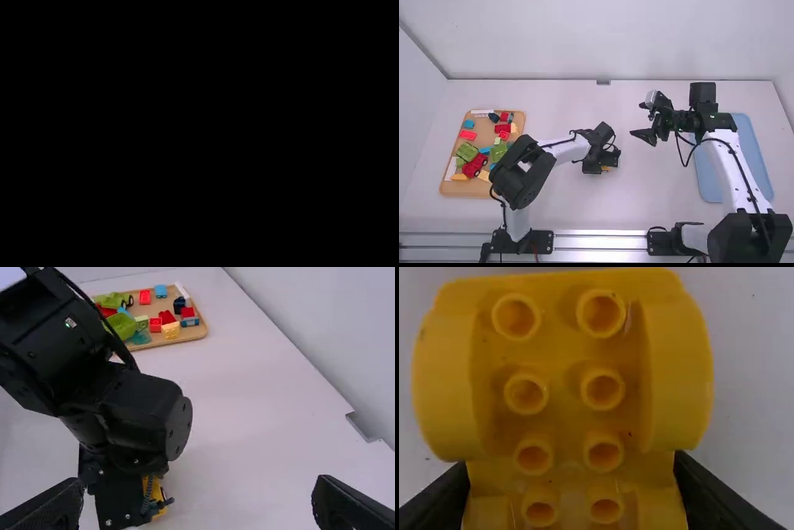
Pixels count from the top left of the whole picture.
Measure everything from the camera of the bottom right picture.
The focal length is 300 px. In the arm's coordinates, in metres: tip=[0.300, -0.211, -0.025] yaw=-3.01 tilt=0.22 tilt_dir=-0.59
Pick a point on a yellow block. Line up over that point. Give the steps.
Yellow block: pixel (561, 349)
Going straight down, the gripper lands at: (574, 469)
Offset right in the image ≈ 0.001 m
Offset up in the image ≈ 0.045 m
Image right, in the arm's axes = (cos(yaw), sin(yaw)) = (cos(-3.01), sin(-3.01)) = (-0.991, -0.131)
Image up, in the arm's axes = (-sin(yaw), cos(yaw)) = (0.131, -0.991)
Move = offset right * image right + offset up * image up = 0.001 * (-0.991, -0.131) + 0.045 * (0.131, -0.991) = (0.005, -0.045) m
New position = tip + move = (0.300, -0.211) + (0.005, -0.045) = (0.305, -0.256) m
Length of the move = sqrt(0.005^2 + (-0.045)^2) = 0.045 m
Lined up to begin with (within 0.02 m)? 0.045 >= 0.02, so no
